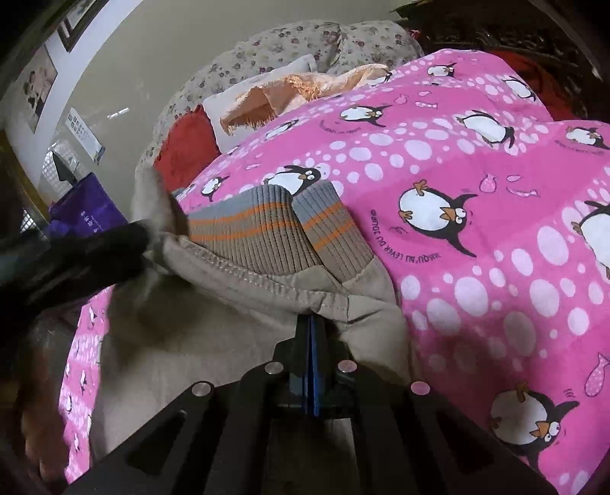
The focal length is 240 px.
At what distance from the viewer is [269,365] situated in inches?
3.13

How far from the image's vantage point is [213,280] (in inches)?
4.91

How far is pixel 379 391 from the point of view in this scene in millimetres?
64

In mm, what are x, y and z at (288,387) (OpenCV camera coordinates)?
(-7, 44, 73)

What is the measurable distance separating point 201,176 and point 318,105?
0.22 meters

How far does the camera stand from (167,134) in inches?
26.73

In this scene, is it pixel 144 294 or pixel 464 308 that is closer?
pixel 464 308

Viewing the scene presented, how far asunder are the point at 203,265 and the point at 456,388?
14.6 cm

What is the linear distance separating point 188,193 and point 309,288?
298 millimetres

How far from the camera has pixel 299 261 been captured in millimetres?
126

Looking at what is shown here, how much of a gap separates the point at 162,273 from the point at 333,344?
12.8 cm

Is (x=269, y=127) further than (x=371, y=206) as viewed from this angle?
Yes

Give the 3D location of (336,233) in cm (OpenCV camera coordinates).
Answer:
(1.5, -1.5, 12.7)

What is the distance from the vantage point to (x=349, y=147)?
0.17 meters

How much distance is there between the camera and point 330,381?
0.245ft

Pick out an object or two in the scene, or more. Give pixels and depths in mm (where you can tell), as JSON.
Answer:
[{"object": "ribbed grey-and-orange striped cuff", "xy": [266, 232], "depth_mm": 128}, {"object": "pink penguin blanket", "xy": [476, 266], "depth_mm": 104}, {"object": "beige garment", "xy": [214, 327], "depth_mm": 130}, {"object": "purple bag", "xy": [84, 209]}, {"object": "orange fringed cloth", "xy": [300, 91], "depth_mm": 462}]

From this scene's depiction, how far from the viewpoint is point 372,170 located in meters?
0.15

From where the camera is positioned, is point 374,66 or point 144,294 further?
point 374,66
